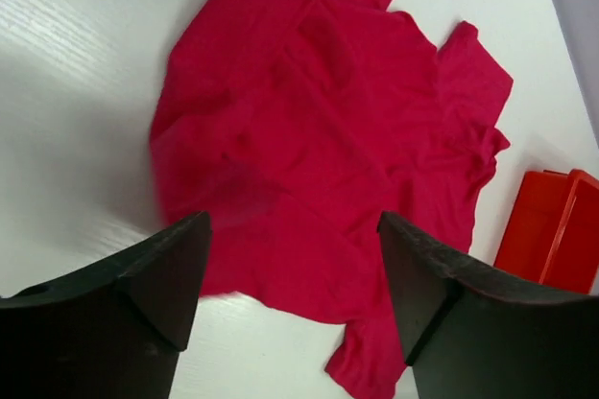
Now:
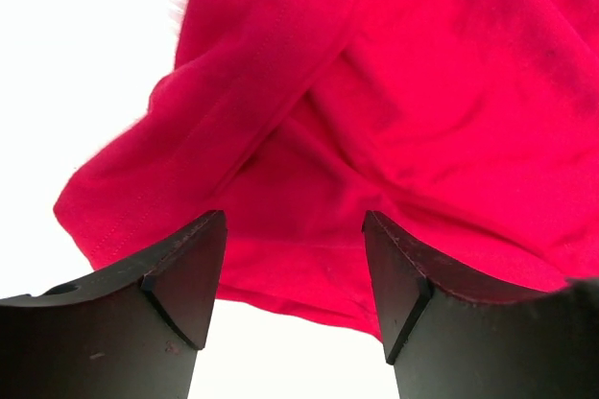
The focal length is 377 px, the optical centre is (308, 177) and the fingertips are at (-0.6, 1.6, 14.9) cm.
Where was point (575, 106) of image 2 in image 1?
[344, 154]
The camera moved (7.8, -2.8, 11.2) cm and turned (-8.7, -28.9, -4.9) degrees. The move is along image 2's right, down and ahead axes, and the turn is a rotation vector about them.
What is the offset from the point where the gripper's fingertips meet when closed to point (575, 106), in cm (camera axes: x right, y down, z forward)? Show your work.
In image 1: (344, 154)
Lens distortion: small
Without the rotation = (344, 154) rotated by (8.7, 28.9, 4.9) degrees = (575, 97)
Shift in y = 97 - 106 = -9 px, too small to triangulate
Depth by eye ≈ 18.0 cm
Right of the camera ≈ 12.9 cm
Down from the camera ≈ -3.4 cm
Offset = (right, down, depth) - fingertips = (12.9, -3.4, 18.0) - (-0.6, 1.6, 14.9) = (13.5, -5.0, 3.1) cm
Is that point where the fingertips would close? no
